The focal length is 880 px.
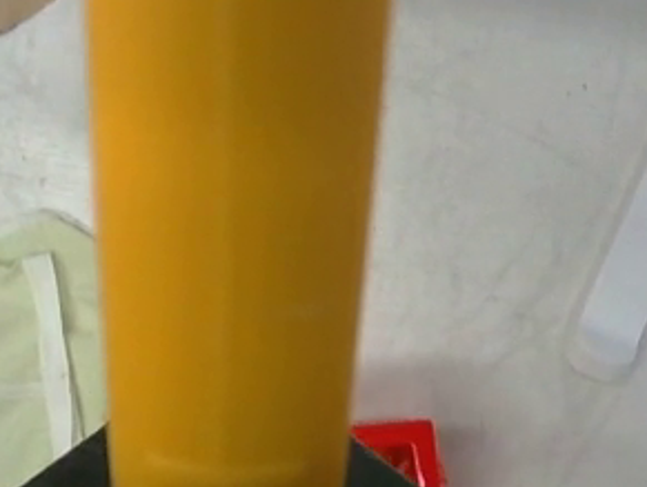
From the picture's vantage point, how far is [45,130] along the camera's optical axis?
472mm

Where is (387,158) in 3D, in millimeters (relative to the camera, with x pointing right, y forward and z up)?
(32, 461, 44)

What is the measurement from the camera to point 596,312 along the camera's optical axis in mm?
433

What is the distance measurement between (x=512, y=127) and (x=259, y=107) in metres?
0.425

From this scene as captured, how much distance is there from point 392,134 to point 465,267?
7.8cm

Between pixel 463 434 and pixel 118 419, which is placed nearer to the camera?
pixel 118 419

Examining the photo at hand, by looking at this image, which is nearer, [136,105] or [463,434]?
[136,105]

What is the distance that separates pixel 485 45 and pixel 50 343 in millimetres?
280

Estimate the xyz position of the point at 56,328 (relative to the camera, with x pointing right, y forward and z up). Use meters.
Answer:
(-0.146, 0.467, -0.046)

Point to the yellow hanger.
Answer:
(243, 52)

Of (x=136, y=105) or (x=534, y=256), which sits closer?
(x=136, y=105)

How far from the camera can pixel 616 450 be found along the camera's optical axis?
1.471 feet

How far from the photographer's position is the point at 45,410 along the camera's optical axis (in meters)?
0.467

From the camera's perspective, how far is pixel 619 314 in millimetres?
432

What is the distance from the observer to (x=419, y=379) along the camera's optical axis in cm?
45.5

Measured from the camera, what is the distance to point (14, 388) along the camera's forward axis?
0.467 meters

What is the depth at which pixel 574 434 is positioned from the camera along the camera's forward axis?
1.475 ft

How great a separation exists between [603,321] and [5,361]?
30.7 cm
